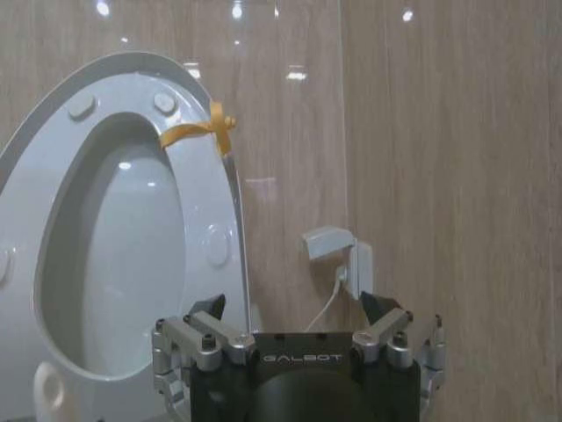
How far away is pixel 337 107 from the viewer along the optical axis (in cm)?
76.8

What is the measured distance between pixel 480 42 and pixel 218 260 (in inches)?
15.37

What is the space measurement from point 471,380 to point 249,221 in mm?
519

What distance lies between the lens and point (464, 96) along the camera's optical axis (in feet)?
1.186

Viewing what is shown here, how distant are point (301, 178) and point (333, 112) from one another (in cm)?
16.3

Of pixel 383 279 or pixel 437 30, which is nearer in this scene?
pixel 437 30

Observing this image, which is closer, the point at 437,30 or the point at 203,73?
the point at 437,30

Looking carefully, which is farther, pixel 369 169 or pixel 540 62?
pixel 369 169

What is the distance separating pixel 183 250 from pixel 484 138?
1.443ft

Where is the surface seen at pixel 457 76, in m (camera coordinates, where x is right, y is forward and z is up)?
(0.231, 0.373, 0.138)

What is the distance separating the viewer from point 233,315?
0.384m

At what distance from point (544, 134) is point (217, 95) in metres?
0.663

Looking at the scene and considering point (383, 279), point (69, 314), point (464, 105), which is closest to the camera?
point (464, 105)

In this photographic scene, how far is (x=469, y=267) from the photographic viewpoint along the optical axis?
35.6cm

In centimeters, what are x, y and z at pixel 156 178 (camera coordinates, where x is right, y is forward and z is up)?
(-21.6, 48.3, 4.7)

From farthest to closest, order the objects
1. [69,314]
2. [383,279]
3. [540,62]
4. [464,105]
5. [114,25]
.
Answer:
1. [114,25]
2. [383,279]
3. [69,314]
4. [464,105]
5. [540,62]

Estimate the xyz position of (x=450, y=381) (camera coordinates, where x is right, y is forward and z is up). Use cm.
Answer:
(23.2, 38.8, -17.2)

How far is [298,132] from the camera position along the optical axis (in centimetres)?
75.4

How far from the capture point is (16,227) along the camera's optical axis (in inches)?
15.47

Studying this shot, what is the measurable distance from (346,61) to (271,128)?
25.2cm

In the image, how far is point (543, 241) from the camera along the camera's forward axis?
0.868 ft

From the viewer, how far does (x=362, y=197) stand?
2.254ft

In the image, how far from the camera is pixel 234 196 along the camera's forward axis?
17.09 inches
